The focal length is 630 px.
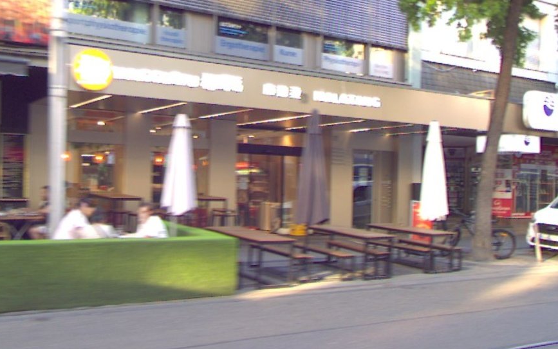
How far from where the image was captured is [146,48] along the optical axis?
38.4ft

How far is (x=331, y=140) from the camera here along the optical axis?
17857 mm

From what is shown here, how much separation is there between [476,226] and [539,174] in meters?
10.4

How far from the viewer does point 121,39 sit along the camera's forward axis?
13.7 m

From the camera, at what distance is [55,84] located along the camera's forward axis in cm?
982

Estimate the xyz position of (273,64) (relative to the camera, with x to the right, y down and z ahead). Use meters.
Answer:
(-0.15, -2.23, 13.55)

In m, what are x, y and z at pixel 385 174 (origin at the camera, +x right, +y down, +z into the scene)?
(3.04, 0.01, 19.39)

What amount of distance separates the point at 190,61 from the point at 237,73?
3.79ft

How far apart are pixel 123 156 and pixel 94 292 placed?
6.39 m

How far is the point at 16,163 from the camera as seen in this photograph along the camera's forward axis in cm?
1236

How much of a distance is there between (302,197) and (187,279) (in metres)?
3.10

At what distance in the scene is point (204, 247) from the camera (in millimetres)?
9062

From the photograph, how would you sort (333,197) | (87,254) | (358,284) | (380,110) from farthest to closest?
(333,197)
(380,110)
(358,284)
(87,254)

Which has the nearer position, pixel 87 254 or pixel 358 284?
pixel 87 254

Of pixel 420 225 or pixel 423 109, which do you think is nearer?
pixel 420 225

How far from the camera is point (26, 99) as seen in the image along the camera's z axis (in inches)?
495

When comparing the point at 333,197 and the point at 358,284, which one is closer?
the point at 358,284

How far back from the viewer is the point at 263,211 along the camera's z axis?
62.3 ft

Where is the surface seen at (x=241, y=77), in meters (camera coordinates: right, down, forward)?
(-0.81, -1.89, 12.96)

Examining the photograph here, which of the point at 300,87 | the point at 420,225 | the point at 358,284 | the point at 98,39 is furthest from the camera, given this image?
the point at 300,87

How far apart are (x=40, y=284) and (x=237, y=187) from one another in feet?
38.3

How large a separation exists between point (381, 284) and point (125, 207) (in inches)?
222

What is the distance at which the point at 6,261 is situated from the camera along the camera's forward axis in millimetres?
7280
